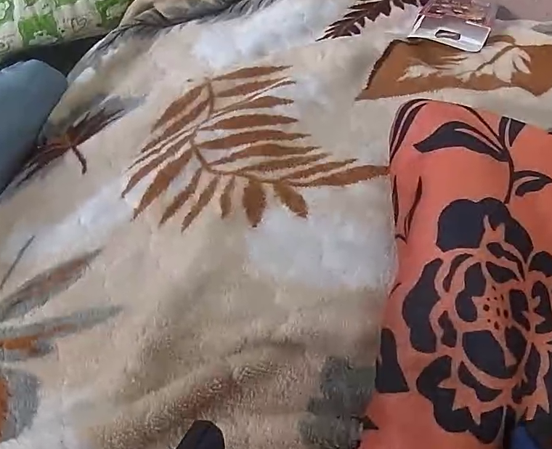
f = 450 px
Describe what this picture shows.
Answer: A soft cream blanket with a leaf pattern is spread out, with an orange and black floral fabric item on the right and a small package near the top.
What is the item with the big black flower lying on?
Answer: A fuzzy blanket
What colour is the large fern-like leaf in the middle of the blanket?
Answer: The leaf is brown.
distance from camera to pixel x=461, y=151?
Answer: 154 millimetres
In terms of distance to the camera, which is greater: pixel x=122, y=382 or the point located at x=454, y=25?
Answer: The point located at x=454, y=25
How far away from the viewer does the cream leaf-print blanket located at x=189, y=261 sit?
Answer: 199 millimetres
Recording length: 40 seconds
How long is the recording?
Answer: 40 seconds
